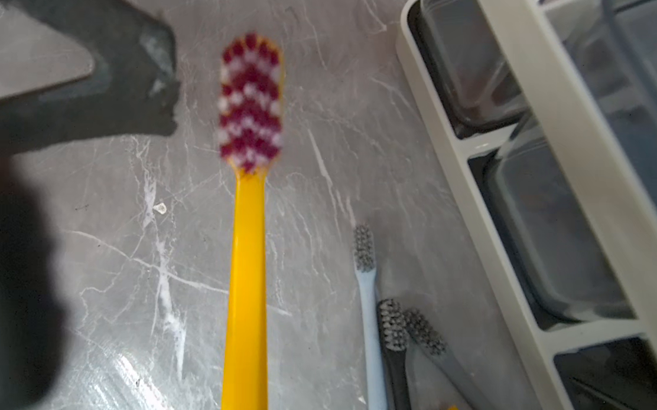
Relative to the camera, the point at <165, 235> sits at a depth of 20.4 cm.
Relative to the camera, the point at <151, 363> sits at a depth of 18.7 cm.
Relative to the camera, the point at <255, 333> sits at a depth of 8.5 cm.
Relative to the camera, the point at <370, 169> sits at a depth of 20.8 cm.
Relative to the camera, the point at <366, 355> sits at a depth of 18.2 cm.
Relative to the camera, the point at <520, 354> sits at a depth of 18.2 cm.
